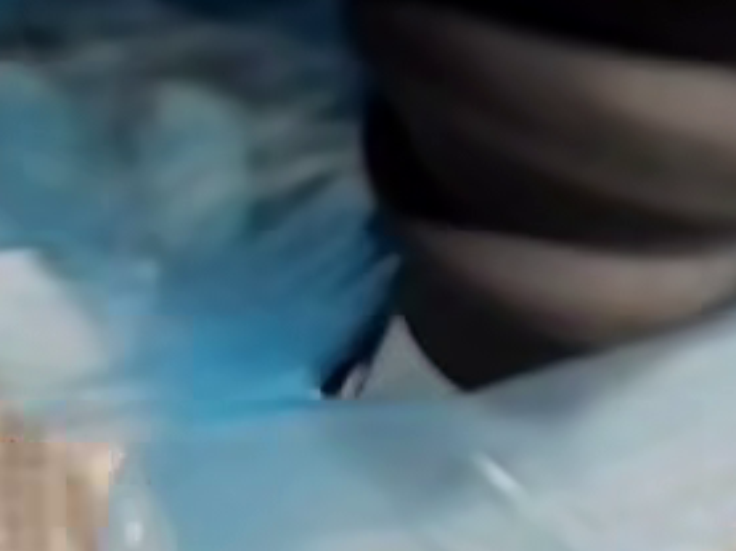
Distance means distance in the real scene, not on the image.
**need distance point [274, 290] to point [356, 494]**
I'd say 0.030 m.

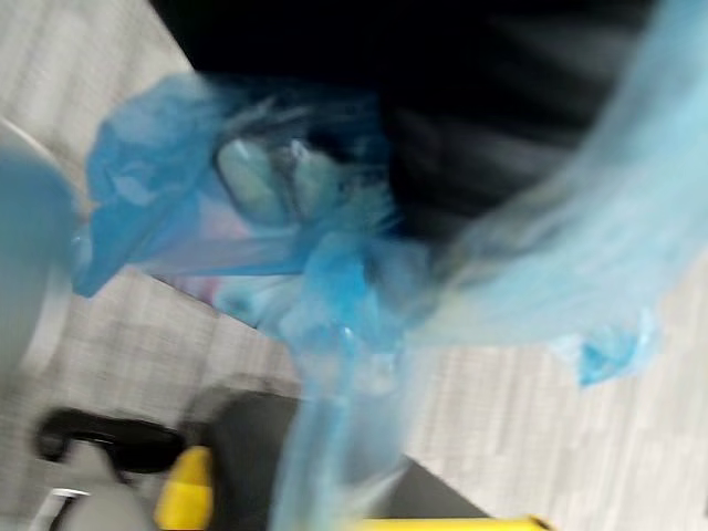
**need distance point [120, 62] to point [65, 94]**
I'd say 0.093 m.

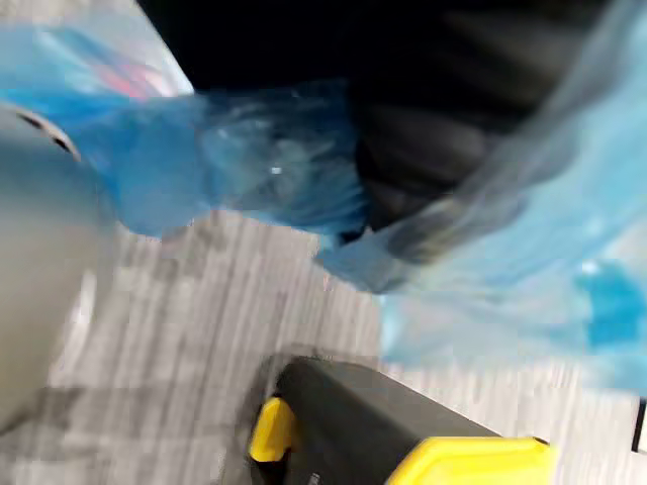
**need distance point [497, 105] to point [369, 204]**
I'd say 0.035 m.

